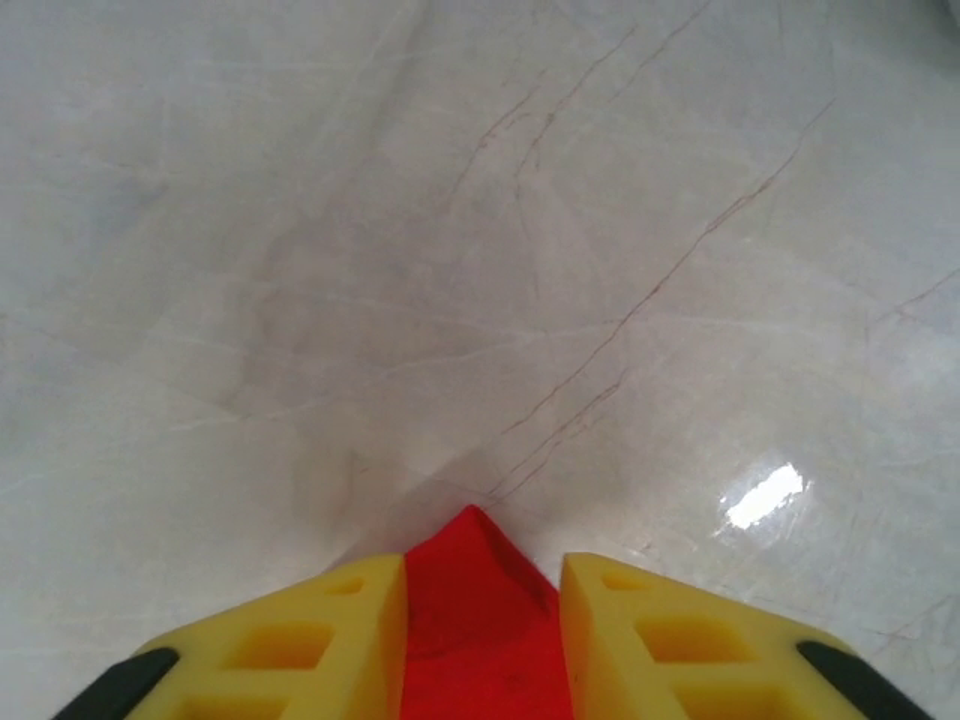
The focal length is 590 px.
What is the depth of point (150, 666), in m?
0.060
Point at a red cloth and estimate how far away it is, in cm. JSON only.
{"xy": [485, 648], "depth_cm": 10.1}
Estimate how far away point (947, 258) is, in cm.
9.9
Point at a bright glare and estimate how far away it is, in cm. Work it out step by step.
Location: (785, 480)
Edge pixels: (730, 522), (797, 474)
Span in the image = sqrt((797 - 730)**2 + (522 - 474)**2) = 82 px
True span ~ 1.5 cm
Distance = focal length * true span / span in the image = 590 * 1.5 / 82 = 10.8 cm
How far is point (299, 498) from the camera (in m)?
0.101
